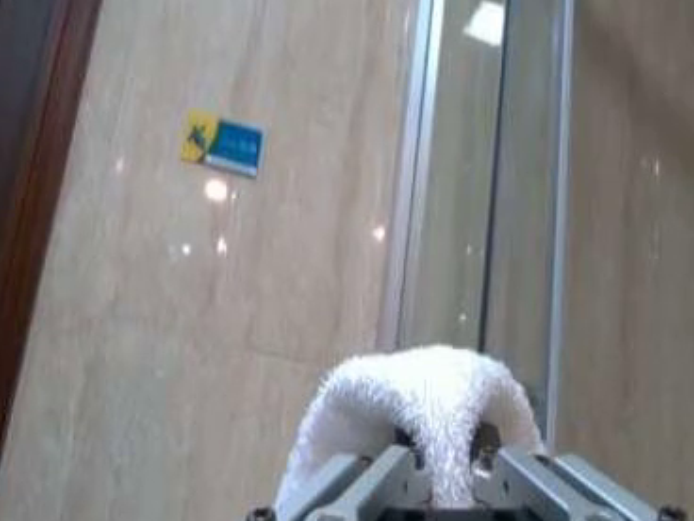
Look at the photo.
(1) How far is the spot at pixel (476,501) to the spot at pixel (129,65)? Give it in mm.
Solution: 968
(2) depth of the spot at pixel (476,501)
Give it in mm.
Solution: 171
(3) Compute the depth of the spot at pixel (129,65) in camera coordinates. Give it in mm.
Solution: 1013
(4) Give me the direct distance from the spot at pixel (238,89) to the spot at pixel (662,252). Give it in mm.
Solution: 827
